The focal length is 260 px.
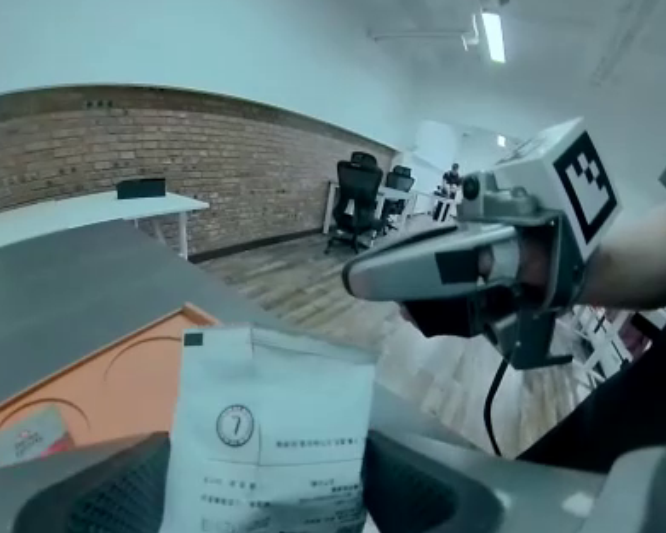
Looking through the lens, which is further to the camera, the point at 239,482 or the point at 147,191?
the point at 147,191

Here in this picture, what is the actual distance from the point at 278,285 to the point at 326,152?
188.8 centimetres

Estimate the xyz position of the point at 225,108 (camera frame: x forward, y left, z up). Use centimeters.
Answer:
(182.5, 77.5, 130.0)

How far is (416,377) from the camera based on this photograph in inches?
55.83

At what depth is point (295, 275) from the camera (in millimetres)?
2274

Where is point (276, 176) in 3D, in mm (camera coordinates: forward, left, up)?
(2563, 537, 930)

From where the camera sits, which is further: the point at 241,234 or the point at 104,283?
the point at 241,234

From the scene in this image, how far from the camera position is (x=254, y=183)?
2.355m

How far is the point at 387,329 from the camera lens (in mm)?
1805

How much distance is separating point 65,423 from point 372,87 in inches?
158.04

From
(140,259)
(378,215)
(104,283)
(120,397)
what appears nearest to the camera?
(120,397)

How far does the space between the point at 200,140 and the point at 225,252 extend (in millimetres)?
1039

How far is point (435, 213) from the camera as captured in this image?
5921 mm

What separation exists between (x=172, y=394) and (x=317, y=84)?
116.81 inches

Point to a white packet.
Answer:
(269,441)

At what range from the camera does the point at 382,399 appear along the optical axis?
0.276 m

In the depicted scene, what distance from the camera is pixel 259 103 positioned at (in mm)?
1958

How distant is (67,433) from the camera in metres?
0.080
